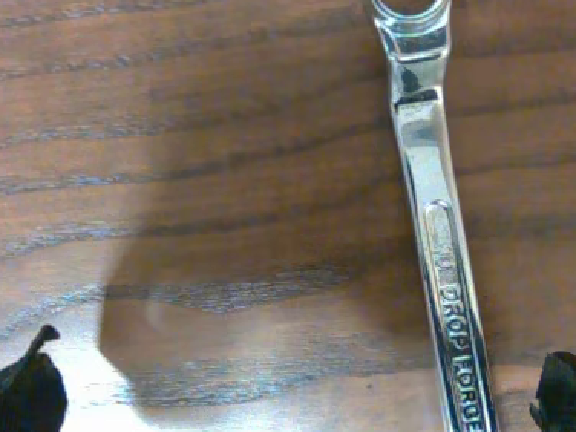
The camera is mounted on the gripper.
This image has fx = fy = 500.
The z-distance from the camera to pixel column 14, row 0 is 11 cm.
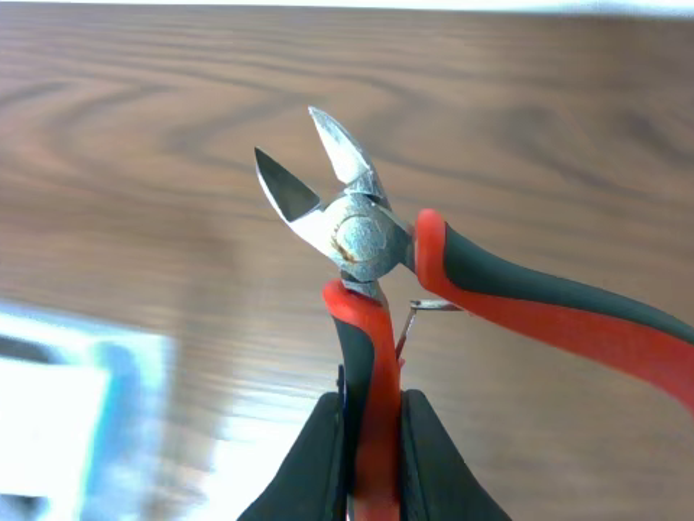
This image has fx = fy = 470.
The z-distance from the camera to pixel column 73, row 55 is 37 cm.
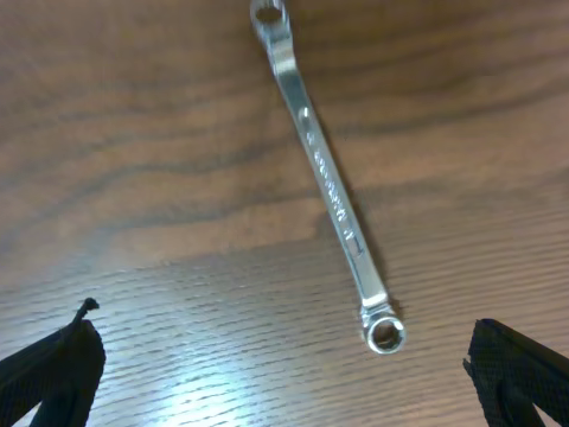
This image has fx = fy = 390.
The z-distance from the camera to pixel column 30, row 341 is 17 cm.
